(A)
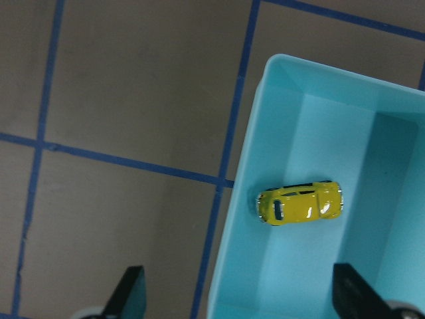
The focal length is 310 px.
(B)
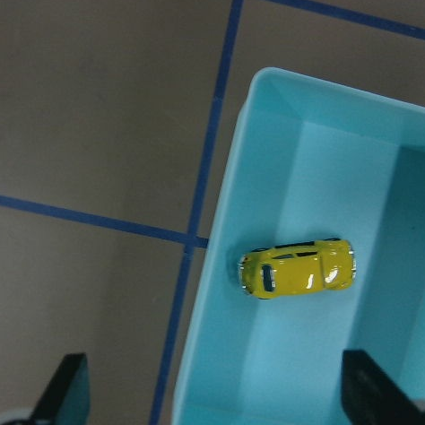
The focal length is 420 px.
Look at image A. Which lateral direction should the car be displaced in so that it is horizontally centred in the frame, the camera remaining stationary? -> Left
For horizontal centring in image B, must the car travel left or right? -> Left
